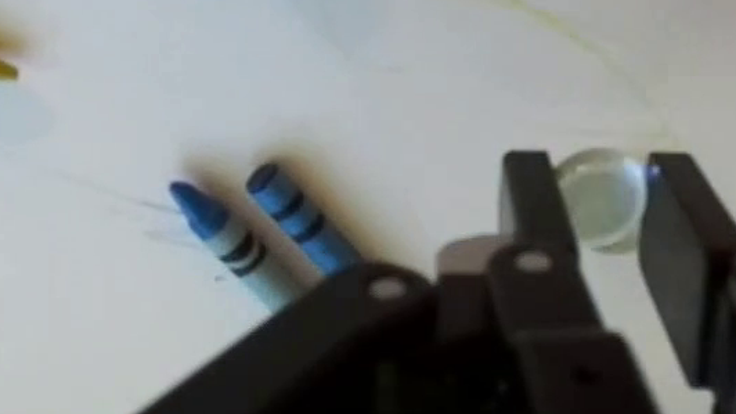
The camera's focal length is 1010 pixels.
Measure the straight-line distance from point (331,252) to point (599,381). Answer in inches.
4 in

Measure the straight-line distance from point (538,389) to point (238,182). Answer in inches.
5 in

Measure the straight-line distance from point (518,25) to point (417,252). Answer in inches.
2 in

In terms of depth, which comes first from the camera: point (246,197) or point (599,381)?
point (599,381)

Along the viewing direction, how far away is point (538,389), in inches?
4 in

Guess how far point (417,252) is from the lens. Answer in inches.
8 in

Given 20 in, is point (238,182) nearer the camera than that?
yes

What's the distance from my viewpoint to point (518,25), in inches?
7 in

